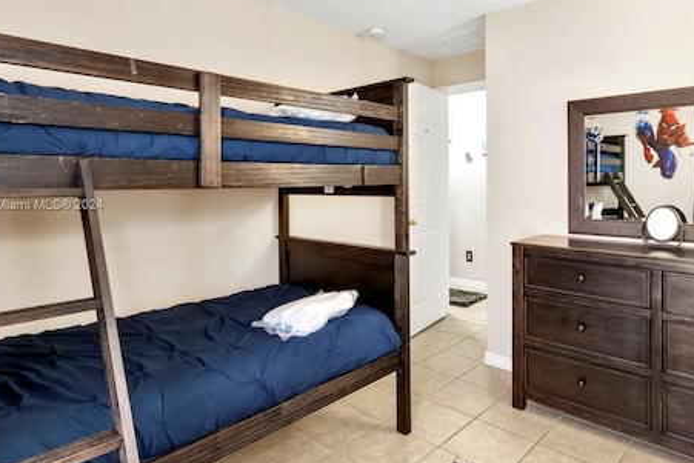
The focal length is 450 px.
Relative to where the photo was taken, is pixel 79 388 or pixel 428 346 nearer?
pixel 79 388

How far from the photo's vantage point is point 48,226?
8.06ft

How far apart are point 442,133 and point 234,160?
2.76 m

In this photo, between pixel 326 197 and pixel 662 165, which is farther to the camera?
pixel 326 197

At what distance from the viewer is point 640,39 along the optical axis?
2.33 m

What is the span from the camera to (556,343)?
7.84 feet

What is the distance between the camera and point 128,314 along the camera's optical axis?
2709 millimetres

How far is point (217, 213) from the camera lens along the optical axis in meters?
3.03

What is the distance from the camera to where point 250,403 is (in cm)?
183

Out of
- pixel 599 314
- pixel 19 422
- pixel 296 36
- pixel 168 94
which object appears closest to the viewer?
pixel 19 422

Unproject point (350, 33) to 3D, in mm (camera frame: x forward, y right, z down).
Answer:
(3604, 37, -1637)

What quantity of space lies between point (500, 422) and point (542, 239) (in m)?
1.08

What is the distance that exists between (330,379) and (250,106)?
1921 millimetres

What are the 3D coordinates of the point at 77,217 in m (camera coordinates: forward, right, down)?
(2.51, -1.38, -0.08)

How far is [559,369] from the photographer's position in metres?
2.39

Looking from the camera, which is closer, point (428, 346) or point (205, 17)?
point (205, 17)

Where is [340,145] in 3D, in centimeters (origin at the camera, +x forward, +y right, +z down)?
(216, -2, -42)

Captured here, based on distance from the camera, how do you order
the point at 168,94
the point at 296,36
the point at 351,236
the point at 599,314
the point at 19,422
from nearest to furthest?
the point at 19,422
the point at 599,314
the point at 168,94
the point at 296,36
the point at 351,236

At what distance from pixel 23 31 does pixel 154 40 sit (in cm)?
59

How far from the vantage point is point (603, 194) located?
2.54 metres

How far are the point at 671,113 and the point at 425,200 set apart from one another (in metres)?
2.07

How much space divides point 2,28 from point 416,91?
8.87 feet

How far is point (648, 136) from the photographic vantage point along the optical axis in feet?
7.67
